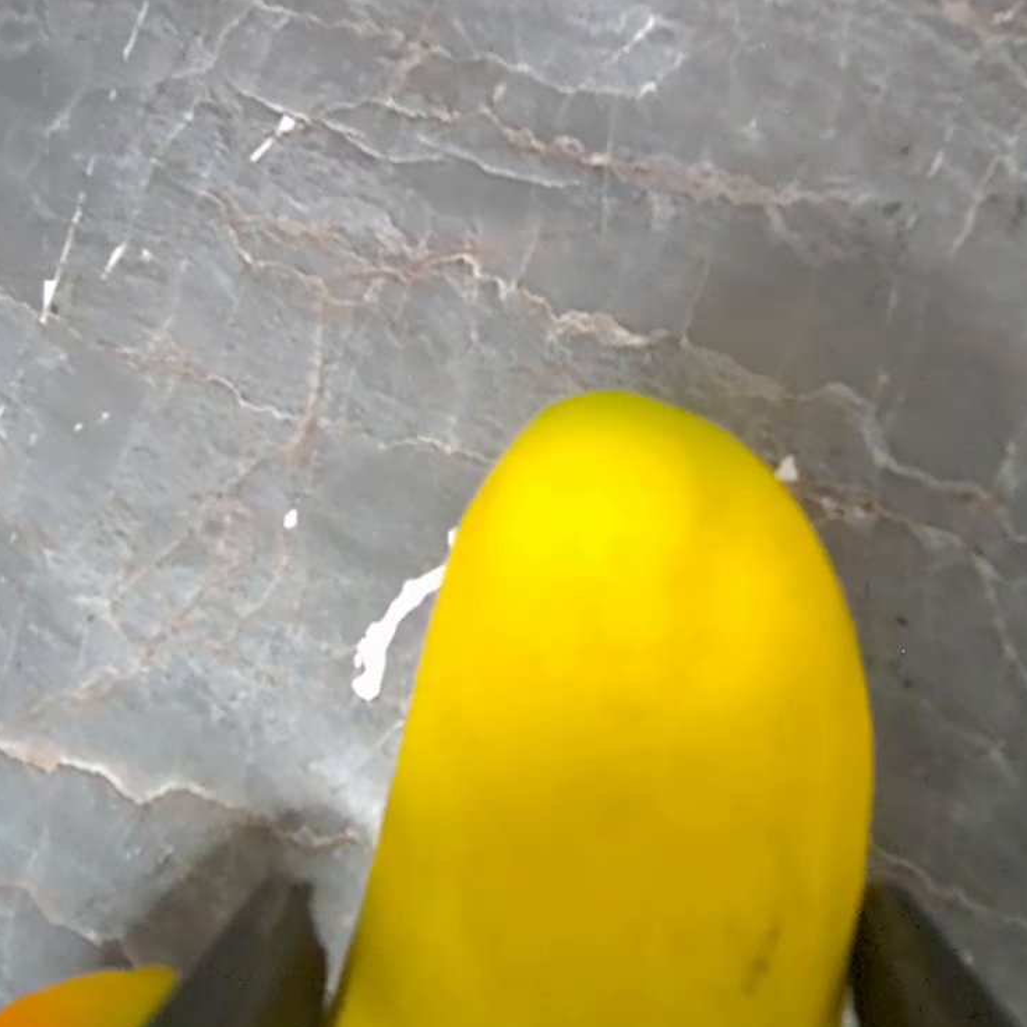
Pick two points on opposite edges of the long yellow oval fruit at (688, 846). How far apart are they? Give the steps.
Real size ≈ 4.7 cm
Edges: (389, 795), (862, 876)
Size in pixels = √((862 - 389)² + (876 - 795)²) = 480 px
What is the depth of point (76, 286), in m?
0.143
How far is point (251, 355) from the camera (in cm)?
13.5
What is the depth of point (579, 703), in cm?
8.7
